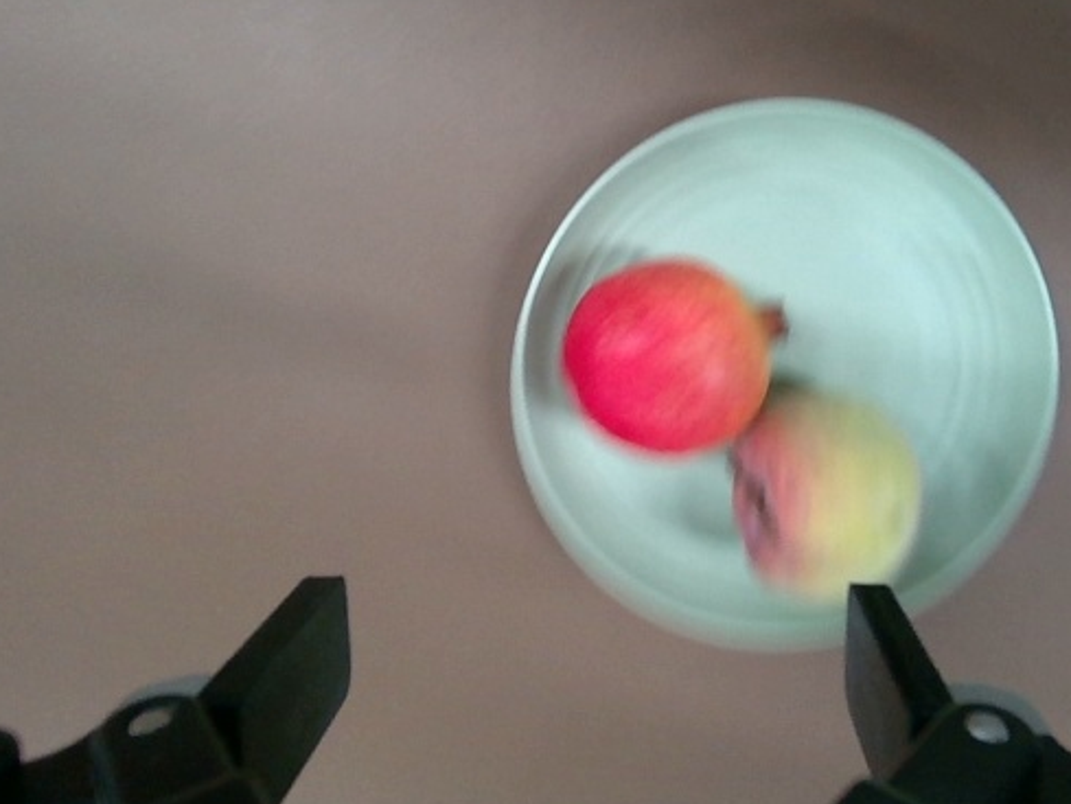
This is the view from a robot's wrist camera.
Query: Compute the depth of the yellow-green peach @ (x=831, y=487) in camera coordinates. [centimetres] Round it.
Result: The camera is separated from the yellow-green peach @ (x=831, y=487) by 31 centimeters.
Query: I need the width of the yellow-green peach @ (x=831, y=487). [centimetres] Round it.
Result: To fit around the yellow-green peach @ (x=831, y=487), the fingers should spread 7 centimeters.
